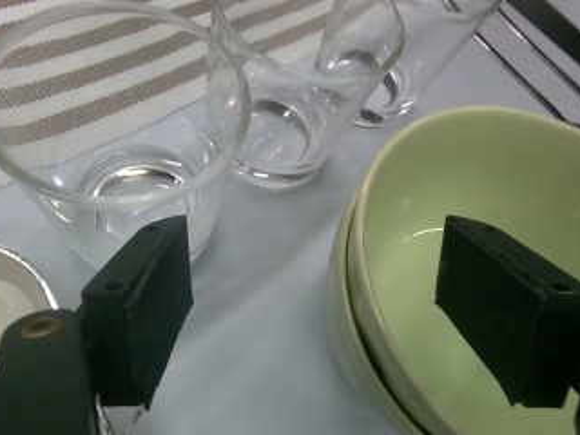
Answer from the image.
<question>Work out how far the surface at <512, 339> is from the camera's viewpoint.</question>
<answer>roughly 0.075 m</answer>
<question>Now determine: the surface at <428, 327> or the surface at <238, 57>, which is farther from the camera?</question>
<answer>the surface at <428, 327></answer>
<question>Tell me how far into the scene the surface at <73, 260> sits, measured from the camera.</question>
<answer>roughly 0.164 m</answer>
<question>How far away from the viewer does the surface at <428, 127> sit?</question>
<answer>roughly 0.140 m</answer>
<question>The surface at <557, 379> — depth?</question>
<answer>roughly 0.072 m</answer>
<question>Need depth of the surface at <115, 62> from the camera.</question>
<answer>roughly 0.192 m</answer>
